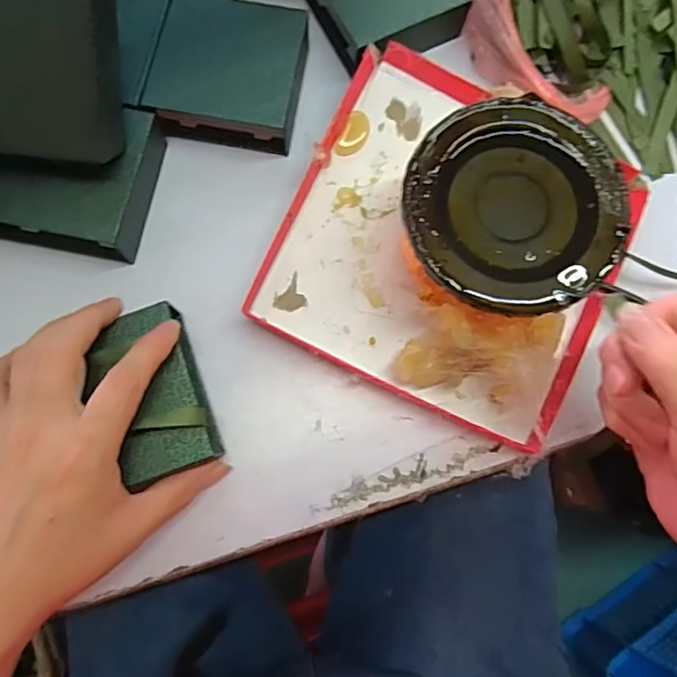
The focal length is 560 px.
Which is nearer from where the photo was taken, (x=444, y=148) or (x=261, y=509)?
(x=444, y=148)

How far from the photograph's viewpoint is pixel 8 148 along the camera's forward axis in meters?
0.305

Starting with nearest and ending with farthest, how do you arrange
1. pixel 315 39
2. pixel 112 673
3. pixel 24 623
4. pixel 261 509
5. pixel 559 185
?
pixel 24 623 → pixel 559 185 → pixel 261 509 → pixel 315 39 → pixel 112 673

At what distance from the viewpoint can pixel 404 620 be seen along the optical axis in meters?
0.438

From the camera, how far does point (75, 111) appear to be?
0.295 m

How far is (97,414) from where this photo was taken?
269mm

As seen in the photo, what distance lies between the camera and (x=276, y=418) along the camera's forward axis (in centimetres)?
34.1

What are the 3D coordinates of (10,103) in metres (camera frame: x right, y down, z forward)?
(-0.178, -0.127, 0.291)

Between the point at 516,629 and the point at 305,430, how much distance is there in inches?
9.50

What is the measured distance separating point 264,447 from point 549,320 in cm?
18.3

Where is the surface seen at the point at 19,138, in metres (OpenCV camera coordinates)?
(-0.178, -0.111, 0.300)

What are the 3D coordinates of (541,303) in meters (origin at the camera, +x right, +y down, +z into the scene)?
(0.102, -0.018, 0.282)

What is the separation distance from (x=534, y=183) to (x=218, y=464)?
23.3 cm

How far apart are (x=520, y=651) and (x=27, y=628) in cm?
34.0

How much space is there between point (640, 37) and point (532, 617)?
0.435 meters

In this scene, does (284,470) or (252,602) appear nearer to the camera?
(284,470)

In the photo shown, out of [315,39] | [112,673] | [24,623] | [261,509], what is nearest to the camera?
[24,623]

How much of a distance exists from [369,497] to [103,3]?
0.998 ft

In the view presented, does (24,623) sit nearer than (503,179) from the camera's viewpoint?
Yes

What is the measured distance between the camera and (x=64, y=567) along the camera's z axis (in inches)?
10.34

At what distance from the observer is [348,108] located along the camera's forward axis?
0.353 m

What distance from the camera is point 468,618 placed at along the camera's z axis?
0.432m

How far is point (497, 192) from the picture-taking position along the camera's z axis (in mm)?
294
